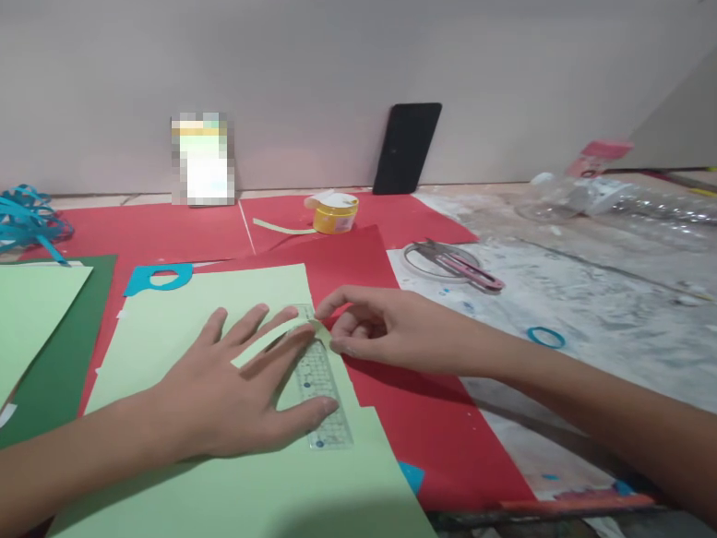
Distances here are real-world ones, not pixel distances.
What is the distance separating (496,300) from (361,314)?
165 millimetres

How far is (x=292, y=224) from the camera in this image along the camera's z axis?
1.419 ft

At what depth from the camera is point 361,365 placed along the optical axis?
249 mm

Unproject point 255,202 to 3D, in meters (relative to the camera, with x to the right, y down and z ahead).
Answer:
(-0.169, -0.151, 0.479)

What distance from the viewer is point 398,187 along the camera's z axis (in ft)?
1.848

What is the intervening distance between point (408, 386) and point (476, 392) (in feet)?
0.165

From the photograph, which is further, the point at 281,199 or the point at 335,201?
the point at 281,199

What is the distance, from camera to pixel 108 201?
0.394 m

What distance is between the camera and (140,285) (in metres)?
0.258

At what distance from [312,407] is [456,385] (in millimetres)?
122

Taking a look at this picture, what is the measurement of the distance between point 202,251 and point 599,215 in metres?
0.579

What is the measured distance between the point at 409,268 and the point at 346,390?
0.212m

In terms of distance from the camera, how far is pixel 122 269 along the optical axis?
27.2 cm

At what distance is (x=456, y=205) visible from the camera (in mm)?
568

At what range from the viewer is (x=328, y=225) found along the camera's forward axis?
0.408 m

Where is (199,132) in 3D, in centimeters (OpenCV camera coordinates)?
(-24.8, -29.7, 43.6)

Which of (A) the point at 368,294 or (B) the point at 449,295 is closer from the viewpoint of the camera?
(A) the point at 368,294

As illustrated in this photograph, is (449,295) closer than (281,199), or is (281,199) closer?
(449,295)

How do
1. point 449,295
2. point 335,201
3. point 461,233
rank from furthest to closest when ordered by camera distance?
point 461,233, point 335,201, point 449,295

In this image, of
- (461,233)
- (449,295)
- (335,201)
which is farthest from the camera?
(461,233)

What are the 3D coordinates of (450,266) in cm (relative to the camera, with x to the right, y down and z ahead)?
(9.7, -0.3, 39.3)

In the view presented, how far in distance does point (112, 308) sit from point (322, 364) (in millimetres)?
213

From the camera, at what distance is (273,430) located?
165 mm
